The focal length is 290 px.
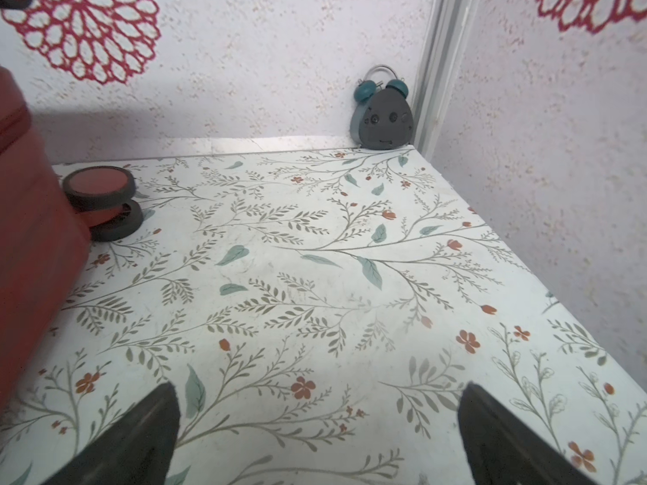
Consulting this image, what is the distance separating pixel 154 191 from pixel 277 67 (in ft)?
0.760

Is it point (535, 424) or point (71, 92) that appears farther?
point (71, 92)

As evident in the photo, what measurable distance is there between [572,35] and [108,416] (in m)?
0.460

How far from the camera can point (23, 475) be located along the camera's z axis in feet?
0.498

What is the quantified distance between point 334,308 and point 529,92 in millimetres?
301

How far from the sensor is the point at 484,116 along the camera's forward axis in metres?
0.376

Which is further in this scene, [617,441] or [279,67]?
[279,67]

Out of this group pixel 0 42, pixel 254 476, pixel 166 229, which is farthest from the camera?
pixel 0 42

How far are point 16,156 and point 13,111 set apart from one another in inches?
0.92

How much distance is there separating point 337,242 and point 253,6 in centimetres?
30.6

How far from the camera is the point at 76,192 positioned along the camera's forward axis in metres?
0.246

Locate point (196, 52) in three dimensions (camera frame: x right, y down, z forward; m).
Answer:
(-0.171, -0.236, 0.380)

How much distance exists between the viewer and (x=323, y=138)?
1.579ft

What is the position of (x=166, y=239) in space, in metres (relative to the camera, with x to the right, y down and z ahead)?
(-0.156, -0.003, 0.286)

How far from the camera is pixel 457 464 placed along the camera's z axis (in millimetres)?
166

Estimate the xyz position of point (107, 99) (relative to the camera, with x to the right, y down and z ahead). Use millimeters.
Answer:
(-301, -185, 395)

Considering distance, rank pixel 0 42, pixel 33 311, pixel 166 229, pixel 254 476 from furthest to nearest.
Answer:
1. pixel 0 42
2. pixel 166 229
3. pixel 33 311
4. pixel 254 476

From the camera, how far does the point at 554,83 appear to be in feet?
0.938

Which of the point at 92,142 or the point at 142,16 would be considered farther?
the point at 92,142

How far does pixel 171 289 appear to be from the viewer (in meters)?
0.243

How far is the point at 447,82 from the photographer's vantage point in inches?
16.66

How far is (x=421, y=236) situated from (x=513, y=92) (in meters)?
0.191

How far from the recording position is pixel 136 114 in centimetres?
41.2
